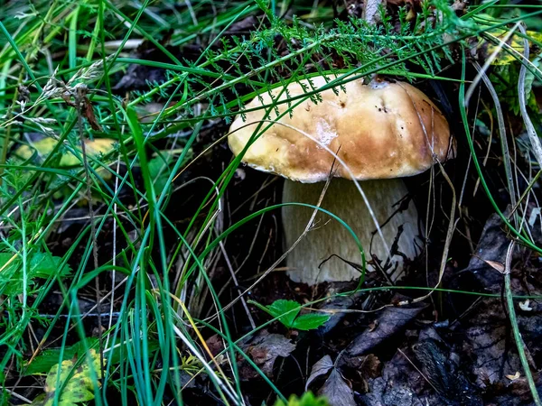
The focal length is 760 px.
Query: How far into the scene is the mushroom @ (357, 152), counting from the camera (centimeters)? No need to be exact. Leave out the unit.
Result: 32
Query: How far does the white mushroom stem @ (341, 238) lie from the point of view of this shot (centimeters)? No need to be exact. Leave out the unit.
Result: 38
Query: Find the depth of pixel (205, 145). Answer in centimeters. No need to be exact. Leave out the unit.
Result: 43
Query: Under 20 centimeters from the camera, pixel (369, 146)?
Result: Nope
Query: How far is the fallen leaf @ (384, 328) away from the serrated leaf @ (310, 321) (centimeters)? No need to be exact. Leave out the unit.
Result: 4
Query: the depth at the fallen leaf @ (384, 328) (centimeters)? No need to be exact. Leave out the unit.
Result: 34
